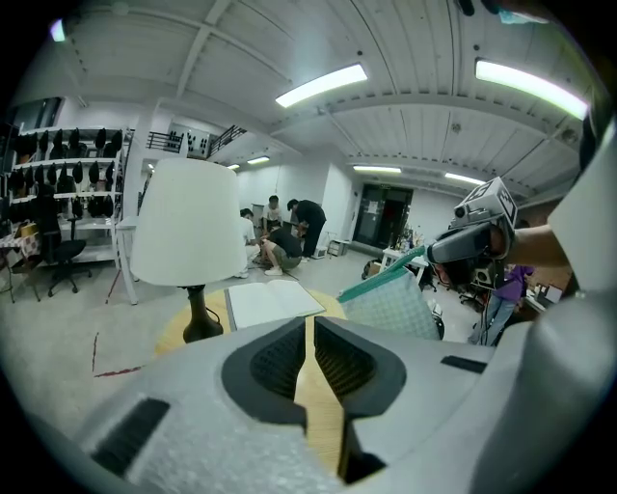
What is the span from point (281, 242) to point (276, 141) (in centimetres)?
269.0

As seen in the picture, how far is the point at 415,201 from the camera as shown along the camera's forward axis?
433.8cm

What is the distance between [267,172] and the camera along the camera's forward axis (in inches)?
185.84

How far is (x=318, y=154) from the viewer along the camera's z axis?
3545 mm

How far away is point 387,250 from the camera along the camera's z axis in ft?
6.72

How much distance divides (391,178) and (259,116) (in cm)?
434.6

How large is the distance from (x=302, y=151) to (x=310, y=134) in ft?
2.81

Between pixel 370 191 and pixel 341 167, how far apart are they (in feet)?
6.66

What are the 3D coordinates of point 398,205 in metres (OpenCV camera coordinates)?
(3.266, -1.478, 4.725)

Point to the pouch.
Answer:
(390, 303)

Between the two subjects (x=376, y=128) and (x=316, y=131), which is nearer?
(x=376, y=128)

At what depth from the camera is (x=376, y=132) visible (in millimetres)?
2317

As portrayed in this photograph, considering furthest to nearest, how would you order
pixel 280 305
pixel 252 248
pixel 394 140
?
pixel 394 140 → pixel 252 248 → pixel 280 305

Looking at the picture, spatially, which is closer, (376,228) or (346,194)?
(346,194)

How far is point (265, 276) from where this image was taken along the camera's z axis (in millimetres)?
2178

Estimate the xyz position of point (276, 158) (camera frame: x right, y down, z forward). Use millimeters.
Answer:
(-1120, -2984, 4442)

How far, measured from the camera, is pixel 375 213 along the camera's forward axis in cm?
524.1

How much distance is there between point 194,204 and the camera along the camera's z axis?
16.1 centimetres
